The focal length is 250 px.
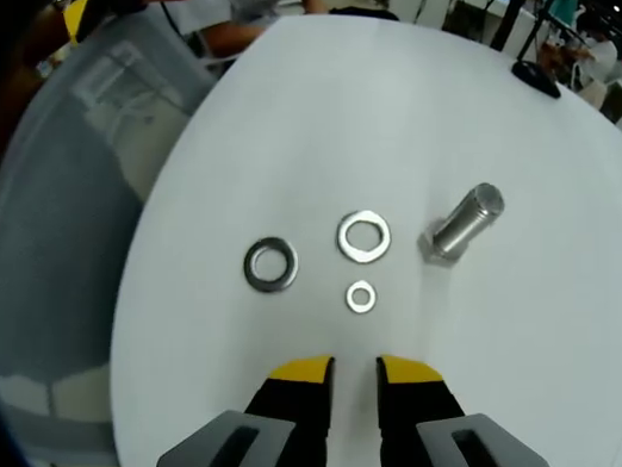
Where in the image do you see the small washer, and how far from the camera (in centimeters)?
(360, 297), 14.5 centimeters

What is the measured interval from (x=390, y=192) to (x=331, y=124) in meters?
0.081

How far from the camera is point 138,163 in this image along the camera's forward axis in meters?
0.242

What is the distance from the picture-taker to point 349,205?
169mm

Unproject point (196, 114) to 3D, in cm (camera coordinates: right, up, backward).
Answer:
(-12.8, 12.7, -23.1)

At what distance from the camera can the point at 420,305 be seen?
0.138 meters

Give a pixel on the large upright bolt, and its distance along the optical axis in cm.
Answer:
(462, 224), 10.9 cm

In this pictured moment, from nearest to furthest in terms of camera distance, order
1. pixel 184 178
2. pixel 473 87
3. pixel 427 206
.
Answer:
pixel 427 206, pixel 184 178, pixel 473 87

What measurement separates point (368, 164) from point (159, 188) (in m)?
0.182

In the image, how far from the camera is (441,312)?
0.135 meters

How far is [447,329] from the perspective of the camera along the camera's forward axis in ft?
0.427

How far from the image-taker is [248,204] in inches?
6.99

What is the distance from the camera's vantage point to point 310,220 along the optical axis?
0.167m

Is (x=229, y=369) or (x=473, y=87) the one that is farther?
(x=473, y=87)

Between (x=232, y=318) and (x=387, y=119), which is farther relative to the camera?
(x=387, y=119)

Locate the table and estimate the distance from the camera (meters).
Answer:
(313, 98), 0.219 meters

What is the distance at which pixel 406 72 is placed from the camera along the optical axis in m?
0.233

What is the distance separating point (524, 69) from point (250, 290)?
1.579 feet

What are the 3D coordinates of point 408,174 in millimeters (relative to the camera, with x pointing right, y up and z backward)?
(71, 45, -175)

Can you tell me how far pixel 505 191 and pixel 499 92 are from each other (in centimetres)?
18.0
